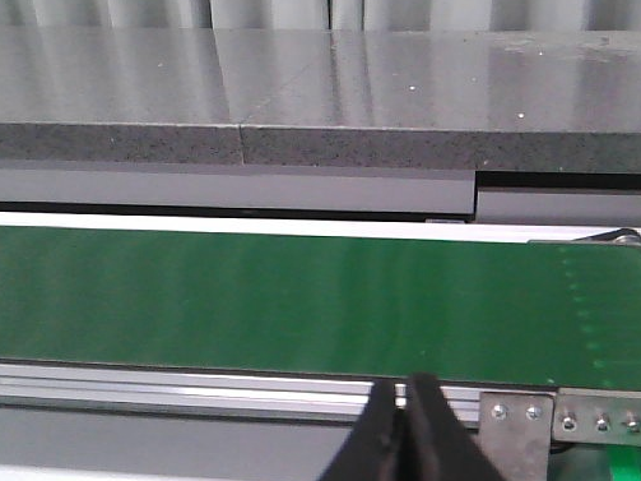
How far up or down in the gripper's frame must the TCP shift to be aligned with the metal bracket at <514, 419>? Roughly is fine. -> down 10 cm
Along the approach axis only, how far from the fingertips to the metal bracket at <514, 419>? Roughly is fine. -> ~15 cm
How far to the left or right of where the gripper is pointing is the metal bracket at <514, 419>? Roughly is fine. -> right 5 cm
